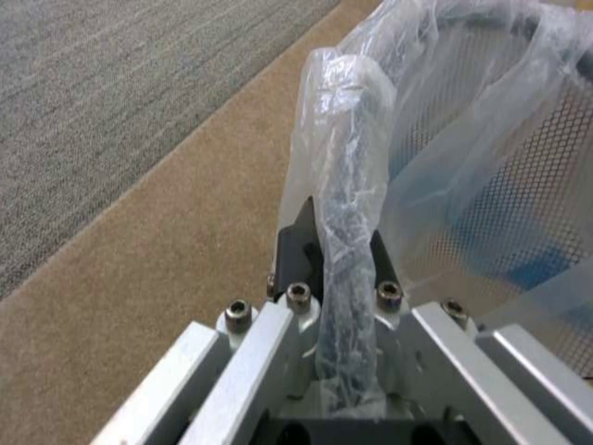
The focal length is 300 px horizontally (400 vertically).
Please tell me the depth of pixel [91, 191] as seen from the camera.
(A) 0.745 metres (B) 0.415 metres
B
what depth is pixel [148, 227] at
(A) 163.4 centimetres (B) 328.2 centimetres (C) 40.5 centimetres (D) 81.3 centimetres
C
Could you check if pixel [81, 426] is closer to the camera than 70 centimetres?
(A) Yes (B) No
A
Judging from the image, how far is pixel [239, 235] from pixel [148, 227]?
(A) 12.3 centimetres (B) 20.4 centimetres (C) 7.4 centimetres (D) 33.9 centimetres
A
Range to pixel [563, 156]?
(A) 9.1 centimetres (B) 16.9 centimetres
B
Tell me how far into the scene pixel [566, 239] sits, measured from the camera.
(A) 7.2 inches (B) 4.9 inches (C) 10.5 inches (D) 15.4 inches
A
